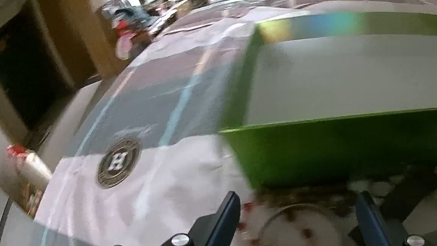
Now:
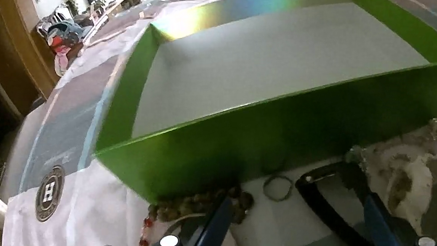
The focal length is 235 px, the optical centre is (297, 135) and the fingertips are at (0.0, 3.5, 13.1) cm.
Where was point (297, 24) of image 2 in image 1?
[388, 48]
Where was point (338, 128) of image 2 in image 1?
[427, 147]
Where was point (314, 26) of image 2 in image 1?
[403, 52]
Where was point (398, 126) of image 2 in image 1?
out of view
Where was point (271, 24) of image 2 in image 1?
[364, 44]
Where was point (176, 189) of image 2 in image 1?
[282, 179]
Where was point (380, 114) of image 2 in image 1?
out of view
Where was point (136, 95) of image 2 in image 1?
[247, 87]
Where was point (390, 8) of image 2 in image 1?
out of view
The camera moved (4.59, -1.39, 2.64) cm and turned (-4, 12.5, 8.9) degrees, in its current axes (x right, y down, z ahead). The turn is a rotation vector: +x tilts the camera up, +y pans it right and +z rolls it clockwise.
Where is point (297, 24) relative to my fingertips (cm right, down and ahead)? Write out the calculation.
Same point in image 1: (388, 48)
Lens distortion: too large to triangulate
Estimated depth ≈ 29.0 cm
Right of the camera ≈ 0.0 cm
Down from the camera ≈ -14.8 cm
Offset = (right, down, depth) - fingertips = (0.0, -14.8, 29.0) - (0.0, 3.5, 13.1) = (0.0, -18.3, 15.9) cm
Would the fingertips close on that exact spot? no
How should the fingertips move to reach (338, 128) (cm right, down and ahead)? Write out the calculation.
Same point in image 1: (427, 147)
Lens distortion: too large to triangulate
Estimated depth ≈ 15.4 cm
Right of the camera = (x - centre x) · depth / focal length = (338 - 297) · 15.4 / 235 = 2.7 cm
Down from the camera = (y - centre y) · depth / focal length = (128 - 135) · 15.4 / 235 = -0.5 cm
Offset = (right, down, depth) - fingertips = (2.7, -0.5, 15.4) - (0.0, 3.5, 13.1) = (2.7, -4.0, 2.3) cm
Would the fingertips close on that exact spot? no
